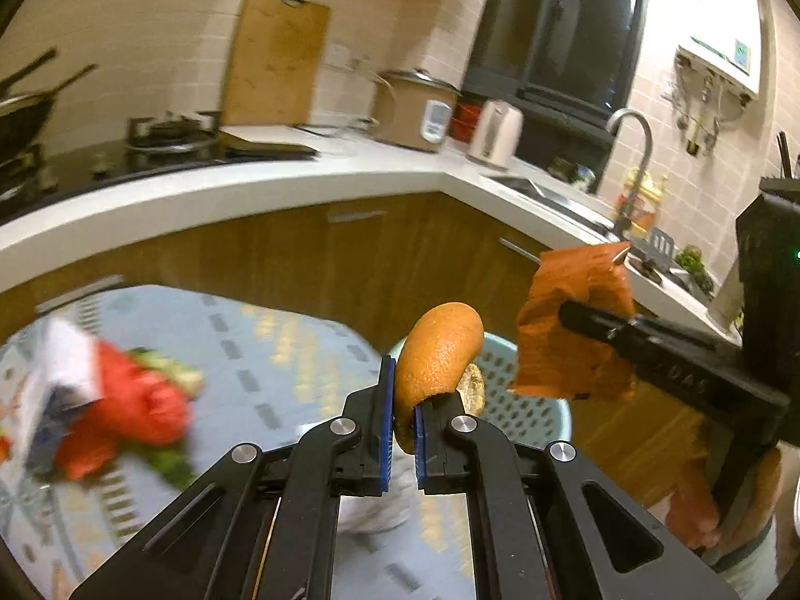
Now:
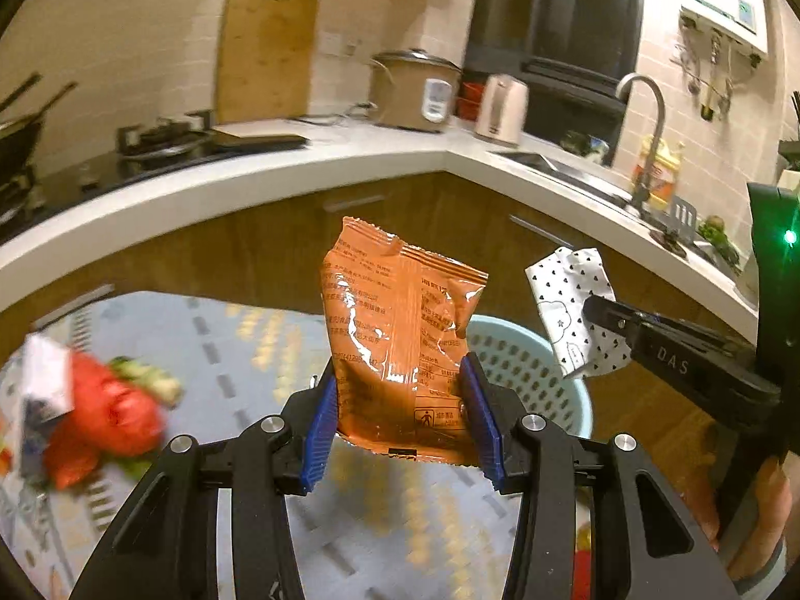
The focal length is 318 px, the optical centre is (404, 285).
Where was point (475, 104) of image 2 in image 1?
[469, 126]
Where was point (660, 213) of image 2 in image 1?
[640, 242]
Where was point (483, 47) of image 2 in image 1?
[482, 71]
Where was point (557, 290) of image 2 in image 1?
moved
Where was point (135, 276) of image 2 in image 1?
[143, 269]
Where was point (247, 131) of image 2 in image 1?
[254, 135]
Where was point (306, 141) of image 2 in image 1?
[314, 153]
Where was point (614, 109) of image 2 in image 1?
[603, 140]
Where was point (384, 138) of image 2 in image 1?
[384, 155]
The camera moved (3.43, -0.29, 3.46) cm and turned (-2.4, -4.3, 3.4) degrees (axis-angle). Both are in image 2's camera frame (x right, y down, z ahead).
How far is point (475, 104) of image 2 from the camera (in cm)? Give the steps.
Match in image 1: (469, 126)
Lens distortion: too large to triangulate
Estimated depth ≈ 107.8 cm
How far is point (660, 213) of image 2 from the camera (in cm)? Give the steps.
Match in image 1: (640, 242)
Lens distortion: too large to triangulate
Estimated depth ≈ 71.2 cm
